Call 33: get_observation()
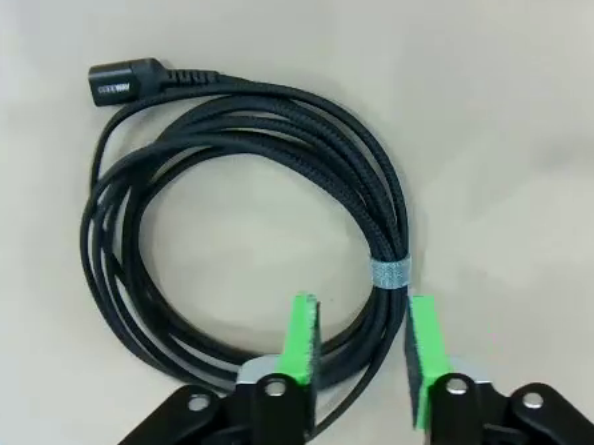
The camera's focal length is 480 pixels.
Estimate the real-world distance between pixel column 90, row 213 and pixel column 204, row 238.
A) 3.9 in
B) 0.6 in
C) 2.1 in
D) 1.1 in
C)
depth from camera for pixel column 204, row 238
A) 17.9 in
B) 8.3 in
B)
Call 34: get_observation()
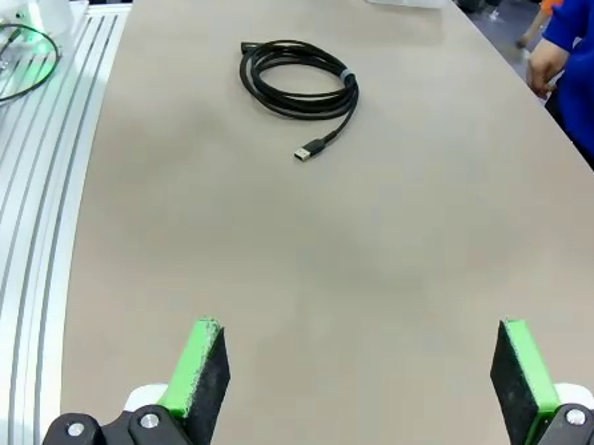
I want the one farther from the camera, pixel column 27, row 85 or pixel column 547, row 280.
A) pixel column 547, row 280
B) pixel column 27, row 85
B)
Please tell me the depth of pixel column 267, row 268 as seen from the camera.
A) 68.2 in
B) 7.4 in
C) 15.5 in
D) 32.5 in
C)
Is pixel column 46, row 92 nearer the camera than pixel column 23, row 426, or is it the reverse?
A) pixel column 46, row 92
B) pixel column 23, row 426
B)
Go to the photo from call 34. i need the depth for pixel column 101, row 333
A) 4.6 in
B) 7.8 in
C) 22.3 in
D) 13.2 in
D)
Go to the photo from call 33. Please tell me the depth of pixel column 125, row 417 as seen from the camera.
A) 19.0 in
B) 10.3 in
B)
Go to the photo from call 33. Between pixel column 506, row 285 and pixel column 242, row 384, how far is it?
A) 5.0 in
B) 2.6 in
A)
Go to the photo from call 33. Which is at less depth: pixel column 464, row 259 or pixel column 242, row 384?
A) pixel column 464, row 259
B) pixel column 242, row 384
B)
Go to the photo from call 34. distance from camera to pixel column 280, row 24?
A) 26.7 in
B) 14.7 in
A)
